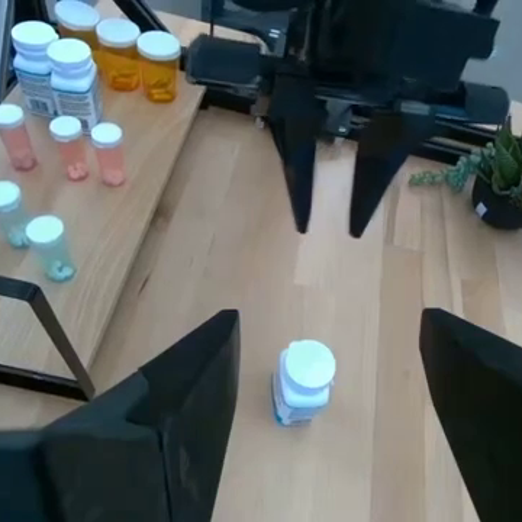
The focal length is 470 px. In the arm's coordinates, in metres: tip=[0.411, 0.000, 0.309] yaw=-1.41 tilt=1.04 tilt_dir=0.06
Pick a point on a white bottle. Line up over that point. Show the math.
White bottle: pixel (74, 77)
Where the gripper would land: below the picture
Error right in the picture ~ -0.187 m
Error up in the picture ~ 0.360 m
Picture right, in the arm's axes = (cos(yaw), sin(yaw)) = (cos(-1.41), sin(-1.41)) = (0.160, -0.987)
Picture up, in the arm's axes = (-sin(yaw), cos(yaw)) = (0.987, 0.160)
Move = error right * picture right + error up * picture up = -0.187 * (0.160, -0.987) + 0.360 * (0.987, 0.160) = (0.325, 0.242) m
Goal = tip + move = (0.411, 0.000) + (0.325, 0.242) = (0.736, 0.242) m
Distance to move = sqrt(0.325**2 + 0.242**2) = 0.405 m
Already lined up (within 0.02 m)? 0.405 >= 0.02, so no
